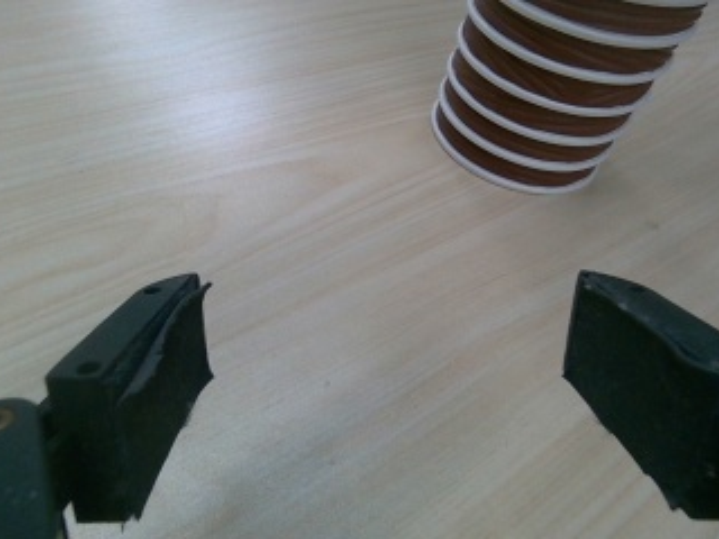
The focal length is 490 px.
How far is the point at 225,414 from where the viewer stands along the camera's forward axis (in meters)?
0.145

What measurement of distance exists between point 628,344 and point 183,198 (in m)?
0.167

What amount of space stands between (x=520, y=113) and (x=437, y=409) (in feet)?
0.417

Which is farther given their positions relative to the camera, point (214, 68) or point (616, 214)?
point (214, 68)

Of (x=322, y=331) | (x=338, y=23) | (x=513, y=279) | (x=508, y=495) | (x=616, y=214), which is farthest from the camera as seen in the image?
(x=338, y=23)

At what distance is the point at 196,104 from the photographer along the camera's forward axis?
23.4 cm

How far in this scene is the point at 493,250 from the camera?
0.671 feet

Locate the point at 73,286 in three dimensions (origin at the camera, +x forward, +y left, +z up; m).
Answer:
(0.162, 0.098, -0.006)

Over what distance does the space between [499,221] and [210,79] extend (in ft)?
0.530

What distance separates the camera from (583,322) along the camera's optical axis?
0.311 feet

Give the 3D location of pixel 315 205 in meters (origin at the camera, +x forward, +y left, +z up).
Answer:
(0.204, 0.019, 0.027)

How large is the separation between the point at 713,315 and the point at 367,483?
0.526 ft

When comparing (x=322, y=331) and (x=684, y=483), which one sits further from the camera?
(x=322, y=331)

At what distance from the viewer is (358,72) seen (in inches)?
10.80

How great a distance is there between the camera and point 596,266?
209 millimetres

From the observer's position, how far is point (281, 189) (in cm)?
20.7

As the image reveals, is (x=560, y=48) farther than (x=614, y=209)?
No

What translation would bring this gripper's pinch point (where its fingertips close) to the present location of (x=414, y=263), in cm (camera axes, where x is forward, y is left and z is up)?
(7.9, -1.7, 1.0)

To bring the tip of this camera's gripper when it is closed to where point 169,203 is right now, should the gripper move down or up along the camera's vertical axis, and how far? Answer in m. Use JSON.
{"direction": "up", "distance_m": 0.034}

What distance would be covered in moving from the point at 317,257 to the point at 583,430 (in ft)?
0.356

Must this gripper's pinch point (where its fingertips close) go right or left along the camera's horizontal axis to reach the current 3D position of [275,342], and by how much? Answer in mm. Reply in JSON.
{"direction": "left", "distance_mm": 33}

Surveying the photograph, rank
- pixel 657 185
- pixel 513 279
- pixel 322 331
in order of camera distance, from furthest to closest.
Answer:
pixel 657 185 > pixel 513 279 > pixel 322 331

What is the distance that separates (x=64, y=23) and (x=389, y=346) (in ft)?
0.837

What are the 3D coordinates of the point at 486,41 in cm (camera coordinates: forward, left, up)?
(20.1, -5.2, 9.3)

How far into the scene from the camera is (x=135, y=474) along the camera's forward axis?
0.067m

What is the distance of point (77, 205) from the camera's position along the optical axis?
7.25 inches

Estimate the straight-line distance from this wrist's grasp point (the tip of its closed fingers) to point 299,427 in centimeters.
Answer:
5.6
